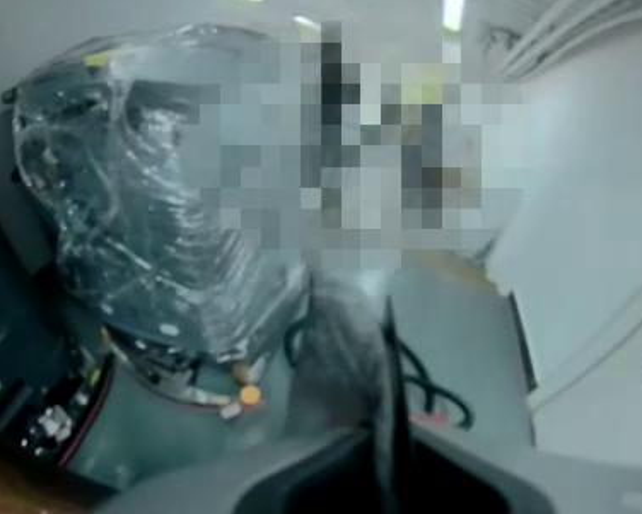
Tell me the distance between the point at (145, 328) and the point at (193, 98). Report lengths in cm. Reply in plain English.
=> I get 59.0 cm.
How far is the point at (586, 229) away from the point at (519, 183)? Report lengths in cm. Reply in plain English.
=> Looks like 147.0 cm.
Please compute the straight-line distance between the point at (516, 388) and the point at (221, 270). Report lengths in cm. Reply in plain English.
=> 141.3 cm
